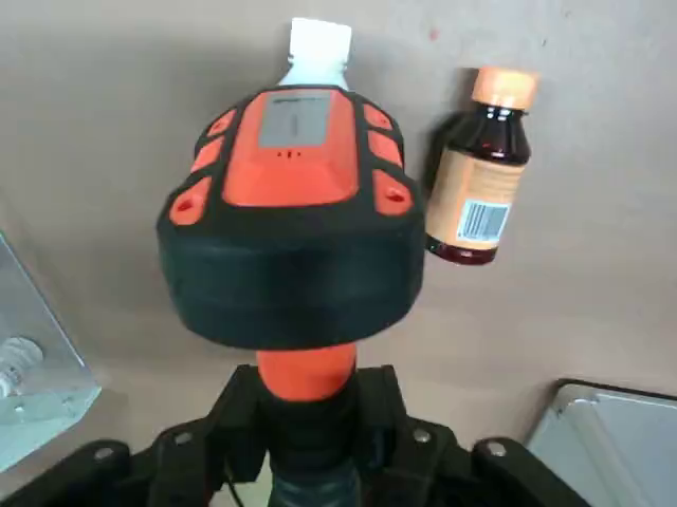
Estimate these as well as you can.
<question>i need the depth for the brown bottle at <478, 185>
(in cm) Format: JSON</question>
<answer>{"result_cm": 21}</answer>
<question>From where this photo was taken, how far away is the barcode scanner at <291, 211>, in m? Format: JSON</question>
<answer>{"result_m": 0.08}</answer>
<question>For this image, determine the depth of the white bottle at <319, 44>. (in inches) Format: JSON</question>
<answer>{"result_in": 7}</answer>
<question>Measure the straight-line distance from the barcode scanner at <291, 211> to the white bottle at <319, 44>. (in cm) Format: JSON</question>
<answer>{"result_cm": 14}</answer>
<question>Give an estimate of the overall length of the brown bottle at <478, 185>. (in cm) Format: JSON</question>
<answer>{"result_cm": 10}</answer>
